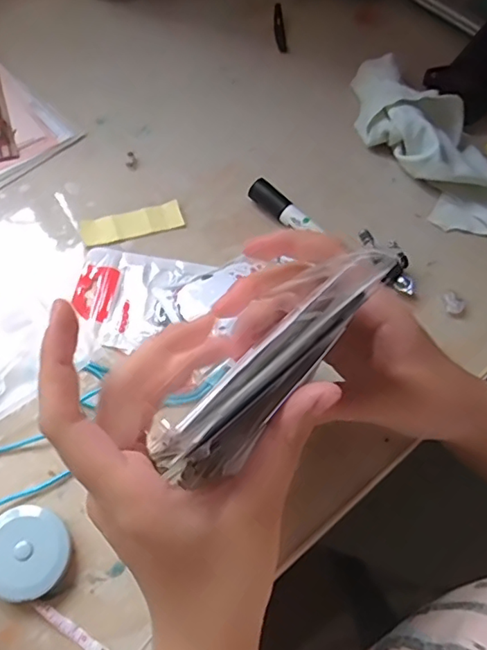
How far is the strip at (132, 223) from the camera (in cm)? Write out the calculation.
Endpoints: (81, 237), (181, 213)
Actual span ≈ 8.2 cm
Span in the image = √((181 − 81)² + (237 − 213)²) = 103 px
Focal length ≈ 540 px
Distance = focal length × actual span / span in the image = 540 × 8.2 / 103 = 43.0 cm
